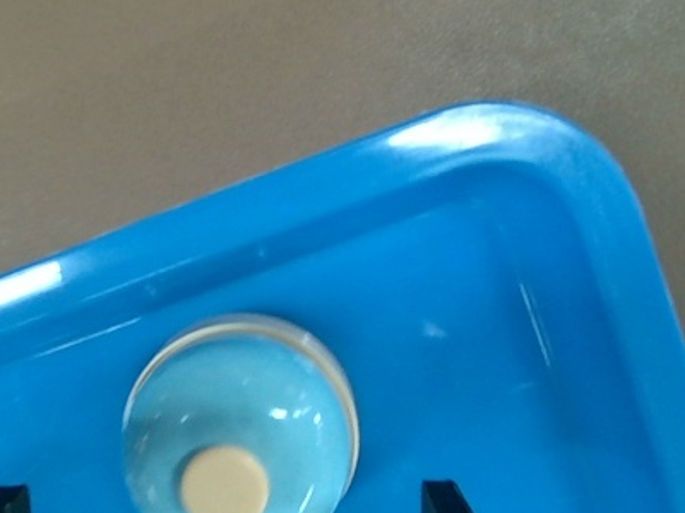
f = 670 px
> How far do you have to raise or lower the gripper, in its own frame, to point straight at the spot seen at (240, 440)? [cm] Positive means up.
+1.8
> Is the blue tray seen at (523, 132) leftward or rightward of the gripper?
right
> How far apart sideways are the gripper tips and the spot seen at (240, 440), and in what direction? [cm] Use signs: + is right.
+0.4
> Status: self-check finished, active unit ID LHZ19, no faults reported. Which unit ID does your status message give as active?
LHZ19
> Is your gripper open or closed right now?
Open
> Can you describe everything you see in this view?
A blue tray with a rounded corner and raised rim lies on a brownish surface. A round light-blue object, like a bowl or cup, with a beige rim and a beige circle on it, sits in the tray. Two dark tips are visible at the bottom edge of the view.
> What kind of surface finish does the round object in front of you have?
Smooth and glossy
